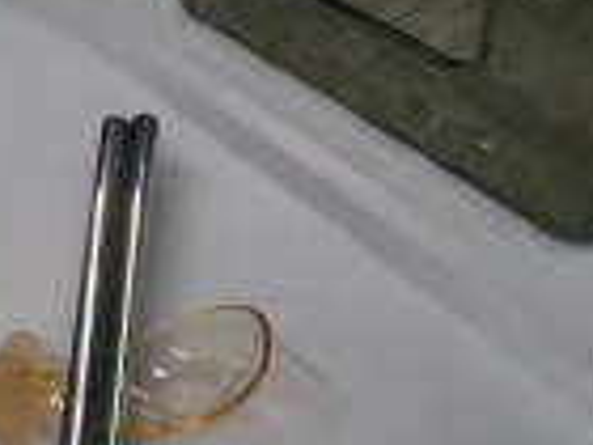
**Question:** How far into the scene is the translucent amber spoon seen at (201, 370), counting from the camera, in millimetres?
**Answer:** Roughly 193 millimetres from the viewpoint.

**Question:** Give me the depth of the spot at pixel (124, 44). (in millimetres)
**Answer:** It's 278 millimetres away.

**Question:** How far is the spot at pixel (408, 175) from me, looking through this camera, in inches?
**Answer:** Roughly 9.2 inches.

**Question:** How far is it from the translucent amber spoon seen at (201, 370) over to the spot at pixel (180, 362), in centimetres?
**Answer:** 0.5 centimetres

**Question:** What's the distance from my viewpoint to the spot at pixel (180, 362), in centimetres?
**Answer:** I'd estimate 19.5 centimetres.

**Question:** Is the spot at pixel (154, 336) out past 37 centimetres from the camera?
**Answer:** no

